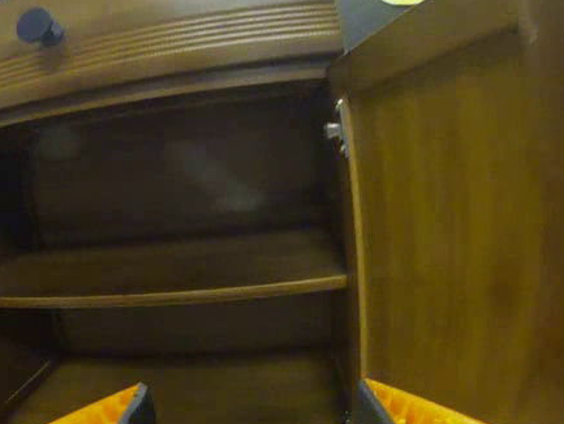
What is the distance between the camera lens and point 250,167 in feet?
2.369

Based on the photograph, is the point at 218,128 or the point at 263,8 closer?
the point at 263,8

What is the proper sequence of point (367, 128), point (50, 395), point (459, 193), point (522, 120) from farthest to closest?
point (50, 395), point (367, 128), point (459, 193), point (522, 120)

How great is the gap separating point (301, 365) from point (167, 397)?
254 millimetres

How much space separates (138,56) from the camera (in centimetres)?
34.9

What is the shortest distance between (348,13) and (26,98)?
3.064ft

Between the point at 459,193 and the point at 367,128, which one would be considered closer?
the point at 459,193

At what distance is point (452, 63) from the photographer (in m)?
0.187

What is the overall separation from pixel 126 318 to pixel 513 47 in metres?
0.834

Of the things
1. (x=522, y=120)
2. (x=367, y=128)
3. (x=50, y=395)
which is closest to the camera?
(x=522, y=120)

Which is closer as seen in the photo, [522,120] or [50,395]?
[522,120]

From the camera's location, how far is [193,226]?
73.2 centimetres

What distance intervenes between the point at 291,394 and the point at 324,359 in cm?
13.3

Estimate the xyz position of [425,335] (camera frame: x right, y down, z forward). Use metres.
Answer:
(0.101, 0.098, 0.269)

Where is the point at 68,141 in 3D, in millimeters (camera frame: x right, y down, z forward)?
(-397, -149, 697)

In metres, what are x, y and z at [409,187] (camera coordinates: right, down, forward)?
(0.086, -0.018, 0.271)

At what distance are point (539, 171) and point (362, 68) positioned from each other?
0.647ft

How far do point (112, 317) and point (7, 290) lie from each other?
371mm

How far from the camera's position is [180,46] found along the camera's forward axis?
0.351 m

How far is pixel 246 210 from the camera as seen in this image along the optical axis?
732mm

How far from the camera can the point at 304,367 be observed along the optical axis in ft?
2.385

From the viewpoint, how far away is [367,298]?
0.388 m

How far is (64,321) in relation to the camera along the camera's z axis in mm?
785
